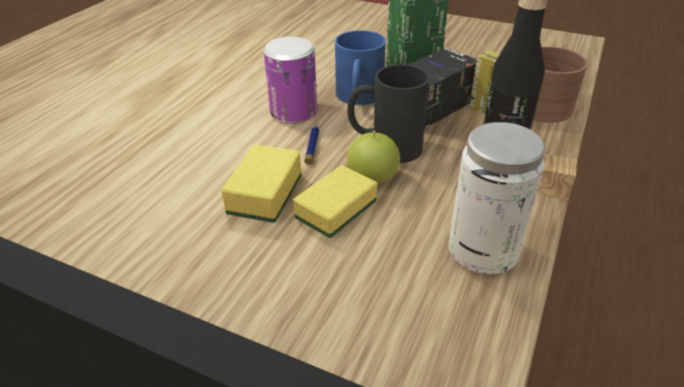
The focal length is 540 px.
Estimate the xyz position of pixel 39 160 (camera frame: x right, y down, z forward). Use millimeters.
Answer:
(-421, -47, 754)

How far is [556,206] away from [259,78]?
53.5 centimetres

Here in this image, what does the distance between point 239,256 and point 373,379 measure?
8.27 inches

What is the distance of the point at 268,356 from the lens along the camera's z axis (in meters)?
0.20

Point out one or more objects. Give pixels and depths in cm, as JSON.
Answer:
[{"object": "marker", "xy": [311, 145], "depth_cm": 75.2}, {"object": "bottle", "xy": [519, 69], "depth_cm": 62.6}, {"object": "sponge", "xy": [262, 183], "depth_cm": 64.3}, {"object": "block", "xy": [557, 176], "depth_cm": 65.9}]

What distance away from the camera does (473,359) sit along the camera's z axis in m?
0.50

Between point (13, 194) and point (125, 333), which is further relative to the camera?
point (13, 194)

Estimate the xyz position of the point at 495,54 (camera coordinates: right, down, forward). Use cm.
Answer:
(22.6, -20.5, 79.5)

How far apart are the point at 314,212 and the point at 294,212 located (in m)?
0.04

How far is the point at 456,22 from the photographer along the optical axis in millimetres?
1124

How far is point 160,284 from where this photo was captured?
573mm

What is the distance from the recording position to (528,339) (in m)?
0.51

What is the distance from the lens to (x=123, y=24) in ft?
3.73

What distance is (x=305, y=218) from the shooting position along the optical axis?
0.64 meters

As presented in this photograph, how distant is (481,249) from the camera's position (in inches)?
21.73

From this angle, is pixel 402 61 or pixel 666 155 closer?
pixel 402 61

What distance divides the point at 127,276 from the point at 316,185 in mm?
234

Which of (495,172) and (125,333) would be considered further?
(495,172)
